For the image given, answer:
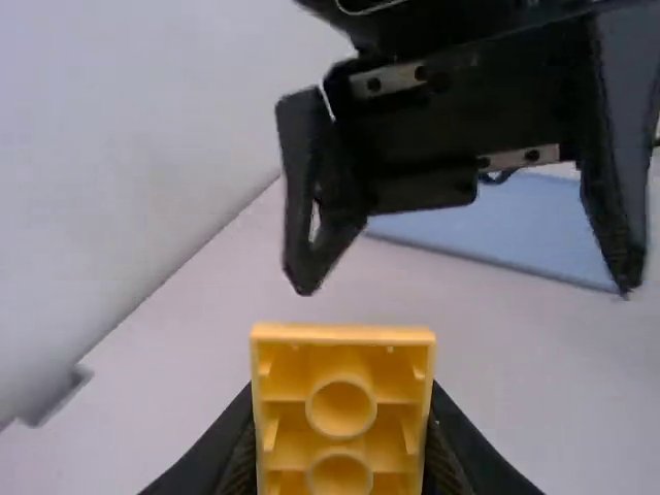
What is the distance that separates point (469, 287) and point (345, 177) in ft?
1.264

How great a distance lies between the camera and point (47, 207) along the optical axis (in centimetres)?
39.4

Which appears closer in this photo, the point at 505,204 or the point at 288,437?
the point at 288,437

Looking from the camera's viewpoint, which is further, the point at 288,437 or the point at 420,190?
the point at 420,190

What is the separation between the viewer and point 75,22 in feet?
1.240

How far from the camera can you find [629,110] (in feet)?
0.326

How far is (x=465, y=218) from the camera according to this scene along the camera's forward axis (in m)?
0.622

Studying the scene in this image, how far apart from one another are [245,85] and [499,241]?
45.2cm

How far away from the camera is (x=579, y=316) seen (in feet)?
1.532

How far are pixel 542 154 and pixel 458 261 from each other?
403 millimetres

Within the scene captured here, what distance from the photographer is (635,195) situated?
0.093 meters

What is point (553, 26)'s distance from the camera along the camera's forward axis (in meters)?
0.126

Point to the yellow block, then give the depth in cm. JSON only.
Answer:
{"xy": [340, 414], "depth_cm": 7.0}

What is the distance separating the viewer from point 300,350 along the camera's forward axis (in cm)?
7.1

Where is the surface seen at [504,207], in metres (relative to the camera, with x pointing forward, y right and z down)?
(0.638, 0.263, -0.069)

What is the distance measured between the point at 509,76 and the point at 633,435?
1.226 feet

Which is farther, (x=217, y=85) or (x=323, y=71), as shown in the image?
(x=323, y=71)

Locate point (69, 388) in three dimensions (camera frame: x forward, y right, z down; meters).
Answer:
(0.414, -0.280, 0.142)
